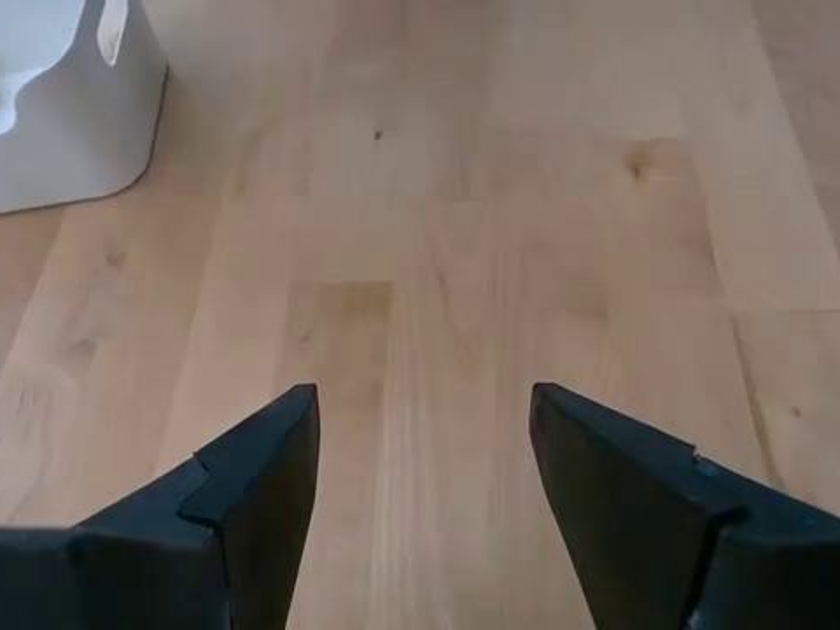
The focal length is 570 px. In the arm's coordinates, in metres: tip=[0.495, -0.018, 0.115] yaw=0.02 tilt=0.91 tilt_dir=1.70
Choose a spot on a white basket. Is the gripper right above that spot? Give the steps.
White basket: pixel (56, 149)
Going straight down, the gripper lands at: (447, 538)
Error right in the picture ~ -0.179 m
Error up in the picture ~ 0.180 m
Picture right, in the arm's axes = (cos(yaw), sin(yaw)) = (cos(0.02), sin(0.02)) = (1.000, 0.020)
Picture up, in the arm's axes = (-sin(yaw), cos(yaw)) = (-0.020, 1.000)
Move = error right * picture right + error up * picture up = -0.179 * (1.000, 0.020) + 0.180 * (-0.020, 1.000) = (-0.183, 0.176) m
New position = tip + move = (0.495, -0.018) + (-0.183, 0.176) = (0.312, 0.158) m
Length of the move = sqrt((-0.183)**2 + 0.176**2) = 0.254 m
Lined up (within 0.02 m)? 0.254 >= 0.02, so no
